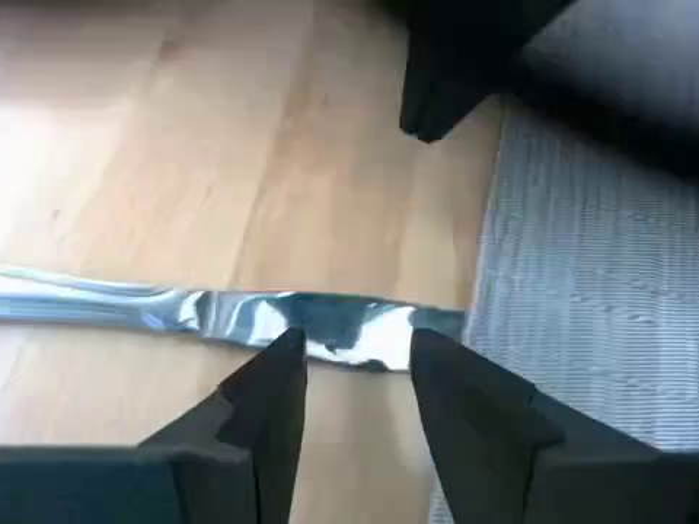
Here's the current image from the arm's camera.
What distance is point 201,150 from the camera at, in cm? 14.2 cm
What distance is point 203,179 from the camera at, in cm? 13.9 cm
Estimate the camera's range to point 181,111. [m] 0.147 m
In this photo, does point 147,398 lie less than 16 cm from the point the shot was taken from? Yes
